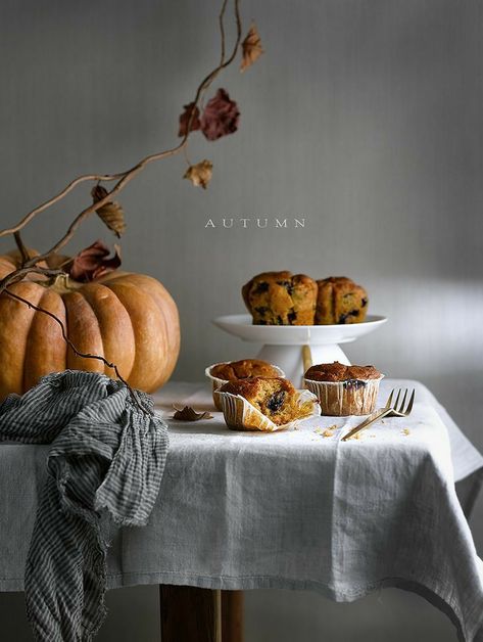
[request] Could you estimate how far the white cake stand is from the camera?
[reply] Roughly 1.21 m.
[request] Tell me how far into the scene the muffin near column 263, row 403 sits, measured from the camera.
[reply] Roughly 1.06 m.
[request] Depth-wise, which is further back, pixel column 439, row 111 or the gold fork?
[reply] Pixel column 439, row 111.
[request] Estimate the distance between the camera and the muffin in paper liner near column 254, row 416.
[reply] Roughly 1.04 m.
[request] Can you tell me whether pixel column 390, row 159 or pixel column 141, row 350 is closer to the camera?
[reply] Pixel column 141, row 350.
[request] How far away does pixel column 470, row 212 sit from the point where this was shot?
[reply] Roughly 1.40 m.
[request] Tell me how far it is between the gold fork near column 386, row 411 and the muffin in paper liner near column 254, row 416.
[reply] Roughly 0.12 m.
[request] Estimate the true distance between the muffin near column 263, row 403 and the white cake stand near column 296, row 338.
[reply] Roughly 0.17 m.
